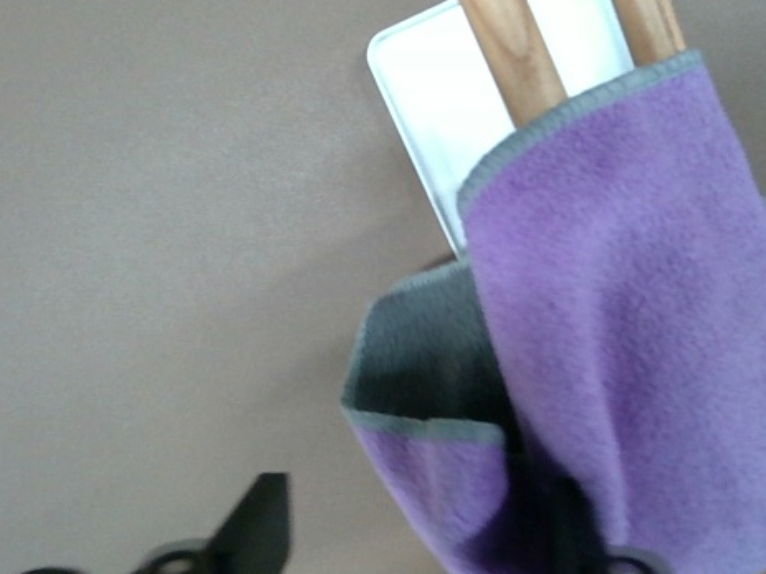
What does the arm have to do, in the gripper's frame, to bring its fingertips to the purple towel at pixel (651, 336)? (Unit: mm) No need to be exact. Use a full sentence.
Measured from the fingertips in the gripper frame, the purple towel lies 54 millimeters to the right, 52 millimeters up and 14 millimeters back.

